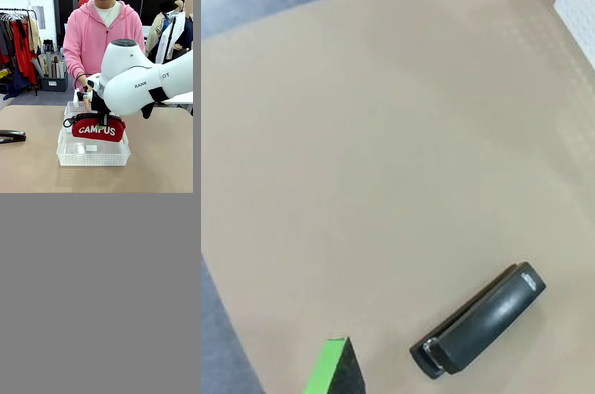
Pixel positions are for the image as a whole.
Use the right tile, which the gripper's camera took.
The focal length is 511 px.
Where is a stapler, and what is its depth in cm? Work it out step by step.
Location: (478, 320)
Edges: (422, 371), (538, 275)
Apparent span = √((538 − 422)² + (371 − 275)²) = 151 px
Actual span ≈ 12.2 cm
Depth = focal length × actual span ÷ apparent span = 511 × 12.2 ÷ 151 = 41.3 cm
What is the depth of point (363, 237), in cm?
42.2
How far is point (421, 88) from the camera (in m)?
0.478
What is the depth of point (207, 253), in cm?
38.3
